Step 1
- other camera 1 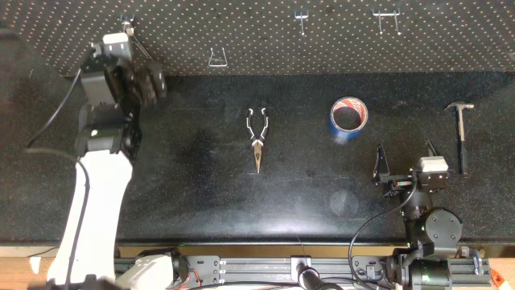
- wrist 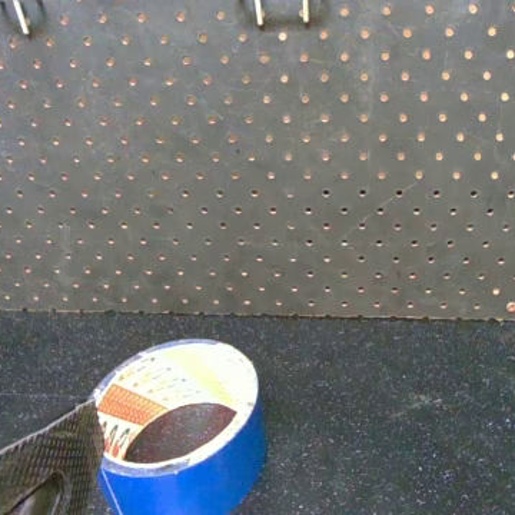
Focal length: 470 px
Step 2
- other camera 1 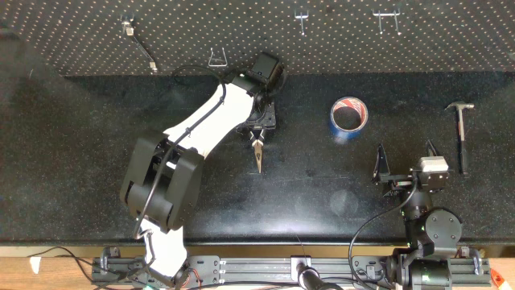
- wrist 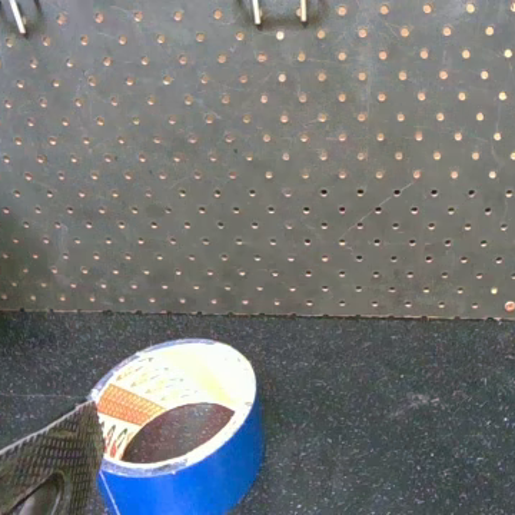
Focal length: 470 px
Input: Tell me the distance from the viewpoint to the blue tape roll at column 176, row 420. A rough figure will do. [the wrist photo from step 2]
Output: 0.29 metres
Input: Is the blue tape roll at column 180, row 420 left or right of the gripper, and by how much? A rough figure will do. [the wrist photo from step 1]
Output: left 0.09 metres
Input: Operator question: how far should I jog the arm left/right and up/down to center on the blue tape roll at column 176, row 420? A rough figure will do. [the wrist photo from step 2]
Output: left 0.09 metres, down 0.15 metres
